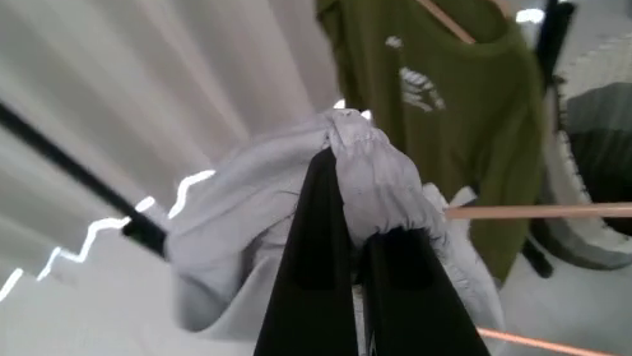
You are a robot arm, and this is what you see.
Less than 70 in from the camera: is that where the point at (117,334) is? yep
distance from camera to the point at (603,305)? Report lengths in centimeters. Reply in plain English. The depth of the point at (603,305) is 111.7 cm.
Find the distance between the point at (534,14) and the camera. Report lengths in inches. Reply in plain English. Looking through the camera, the point at (534,14) is about 62.5 in away.
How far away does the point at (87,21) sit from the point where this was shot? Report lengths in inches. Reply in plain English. The point at (87,21) lies at roughly 39.4 in from the camera.
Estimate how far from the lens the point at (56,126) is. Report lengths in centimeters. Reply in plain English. The range from the camera to the point at (56,126) is 114.7 cm.
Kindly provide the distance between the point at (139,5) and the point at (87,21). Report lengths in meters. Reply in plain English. A straight line from the point at (139,5) to the point at (87,21) would be 0.131 m long.
